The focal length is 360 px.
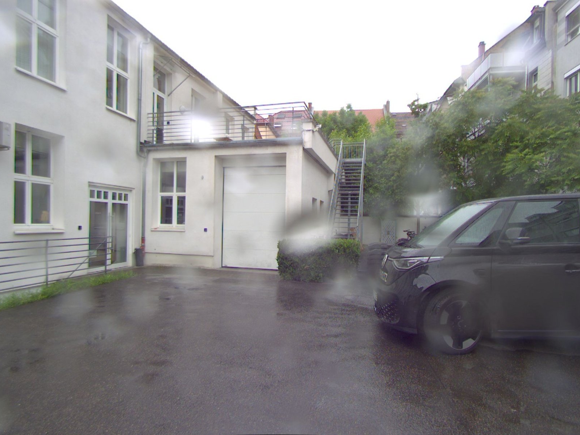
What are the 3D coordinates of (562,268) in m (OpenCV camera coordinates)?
(3.07, 0.55, 4.14)

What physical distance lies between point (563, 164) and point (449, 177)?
12.7 ft

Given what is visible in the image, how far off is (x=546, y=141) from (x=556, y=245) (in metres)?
11.7

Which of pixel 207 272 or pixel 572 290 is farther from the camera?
pixel 207 272

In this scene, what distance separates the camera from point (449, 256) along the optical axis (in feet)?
14.2

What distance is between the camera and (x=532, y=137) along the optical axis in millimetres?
13657

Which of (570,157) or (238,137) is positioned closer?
(238,137)

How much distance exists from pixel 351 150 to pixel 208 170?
12158 millimetres

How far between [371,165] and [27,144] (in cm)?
1709

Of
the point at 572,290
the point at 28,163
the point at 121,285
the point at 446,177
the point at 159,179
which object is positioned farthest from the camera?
the point at 446,177

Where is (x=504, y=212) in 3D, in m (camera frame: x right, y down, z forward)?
(2.57, -0.05, 4.38)

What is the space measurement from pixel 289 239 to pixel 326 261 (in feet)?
3.49

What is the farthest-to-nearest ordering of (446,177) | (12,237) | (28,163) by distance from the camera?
(446,177), (28,163), (12,237)

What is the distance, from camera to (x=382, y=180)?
21014mm

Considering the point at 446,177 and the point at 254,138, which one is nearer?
the point at 254,138

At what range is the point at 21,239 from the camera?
26.9 feet

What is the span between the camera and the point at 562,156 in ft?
41.7

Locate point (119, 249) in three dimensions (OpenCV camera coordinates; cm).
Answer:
(-585, 105, 1204)

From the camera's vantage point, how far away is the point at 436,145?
17.8 metres

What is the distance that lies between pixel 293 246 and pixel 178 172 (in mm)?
7804

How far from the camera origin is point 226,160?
12.3 meters

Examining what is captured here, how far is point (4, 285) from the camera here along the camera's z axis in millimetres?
7801

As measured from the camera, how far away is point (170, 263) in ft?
39.4
